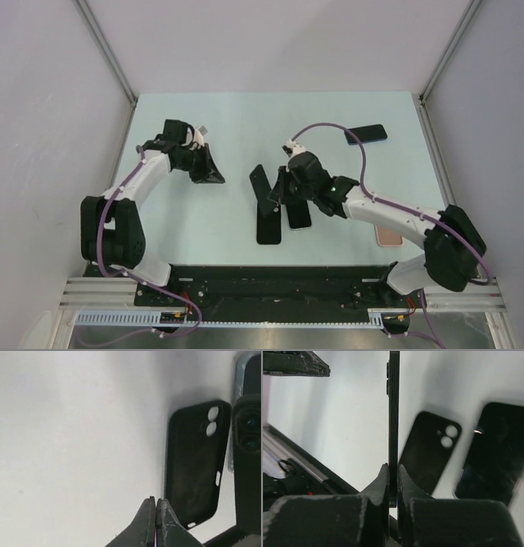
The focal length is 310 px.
Counting only the direction the gripper points, the empty black phone case seen at (x=197, y=463) is ahead of the jaw tips by 13.3 cm.
The left-right offset of the empty black phone case seen at (x=197, y=463) with respect to the end effector is 4.4 cm to the right.
